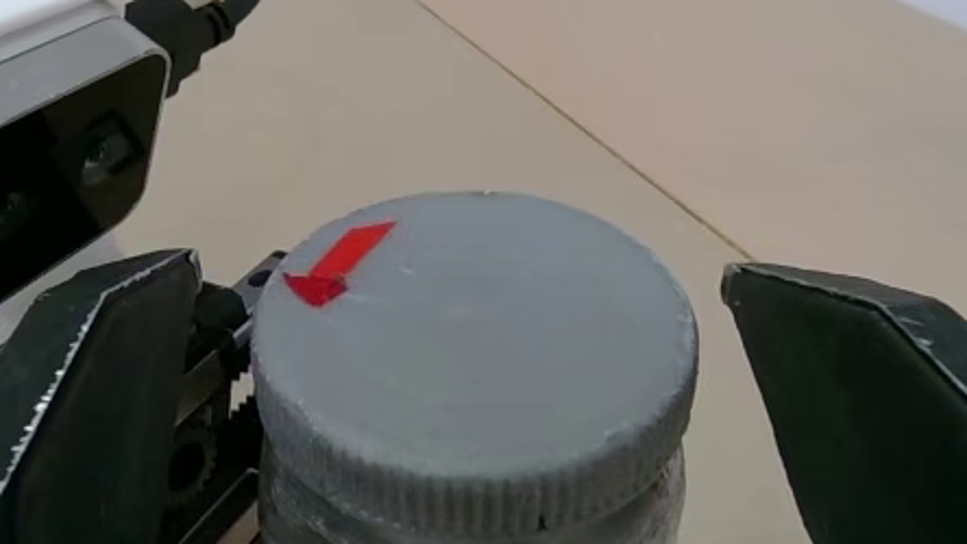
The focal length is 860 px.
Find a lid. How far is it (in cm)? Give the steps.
Pixel: (473, 327)
Edge pixels: (255, 366), (695, 366)
Size in the image = 695 − 255 = 440 px
True size ≈ 4.1 cm
Distance from the camera = focal length × true size ÷ size in the image = 860 × 4.1 ÷ 440 = 8.0 cm
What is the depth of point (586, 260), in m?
0.093
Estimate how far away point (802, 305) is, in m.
0.085
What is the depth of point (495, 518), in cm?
7.3
